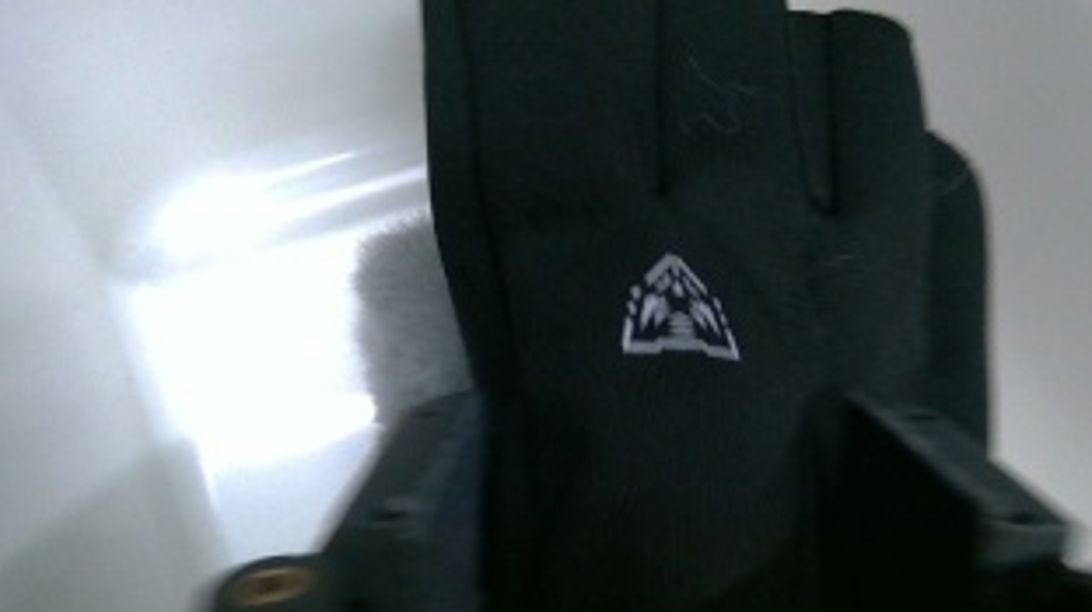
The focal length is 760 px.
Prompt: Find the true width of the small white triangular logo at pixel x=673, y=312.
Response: Probably around 15 millimeters.

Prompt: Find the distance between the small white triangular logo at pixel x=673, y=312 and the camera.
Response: The depth is 114 millimeters.

